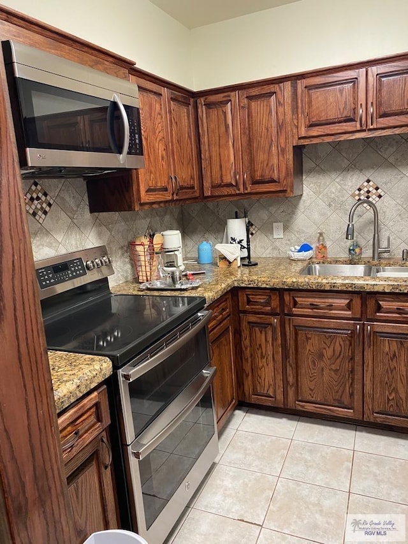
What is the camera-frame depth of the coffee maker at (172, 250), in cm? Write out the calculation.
Opposite edges: (169, 230), (173, 269)
True size across the line of sight ≈ 25.0 cm
Size in pixels = √((173 - 169)² + (269 - 230)²) = 39 px
Focal length ≈ 410 px
Depth = focal length · true size / size in pixels = 410 · 25.0 / 39 = 262.8 cm
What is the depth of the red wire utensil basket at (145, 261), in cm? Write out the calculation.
Opposite edges: (144, 236), (144, 283)
True size across the line of sight ≈ 28.2 cm
Size in pixels = 283 - 236 = 47 px
Depth = focal length · true size / size in pixels = 410 · 28.2 / 47 = 246.0 cm
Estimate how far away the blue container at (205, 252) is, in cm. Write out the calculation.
Opposite edges: (204, 241), (205, 264)
True size across the line of sight ≈ 16.7 cm
Size in pixels = √((205 - 204)² + (264 - 241)²) = 23 px
Depth = focal length · true size / size in pixels = 410 · 16.7 / 23 = 297.7 cm
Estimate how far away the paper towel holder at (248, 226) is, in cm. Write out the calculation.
Opposite edges: (245, 209), (245, 267)
True size across the line of sight ≈ 38.7 cm
Size in pixels = 267 - 209 = 58 px
Depth = focal length · true size / size in pixels = 410 · 38.7 / 58 = 273.6 cm
